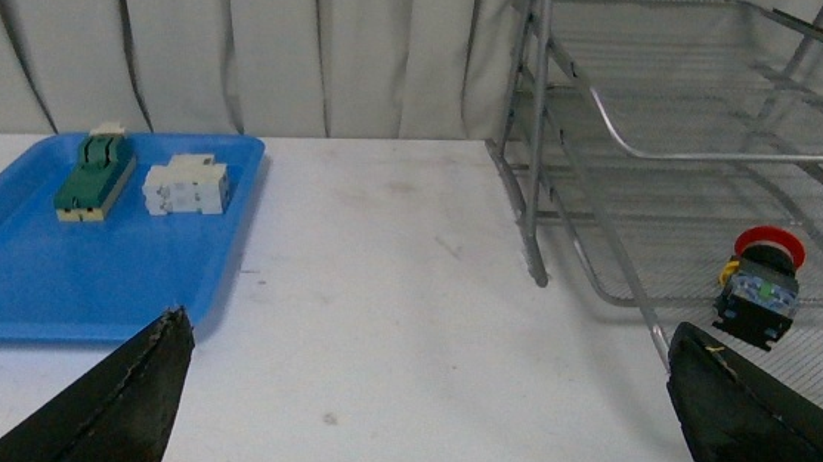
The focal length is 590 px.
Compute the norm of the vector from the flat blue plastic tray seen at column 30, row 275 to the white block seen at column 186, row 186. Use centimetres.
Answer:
roughly 16 centimetres
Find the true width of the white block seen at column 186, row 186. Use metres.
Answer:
Approximately 0.08 metres.
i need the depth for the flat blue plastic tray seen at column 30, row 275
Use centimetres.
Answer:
Roughly 51 centimetres.
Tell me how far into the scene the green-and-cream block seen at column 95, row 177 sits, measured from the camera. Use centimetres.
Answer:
The camera is 60 centimetres from the green-and-cream block seen at column 95, row 177.
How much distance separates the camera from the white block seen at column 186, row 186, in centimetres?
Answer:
Approximately 58 centimetres.
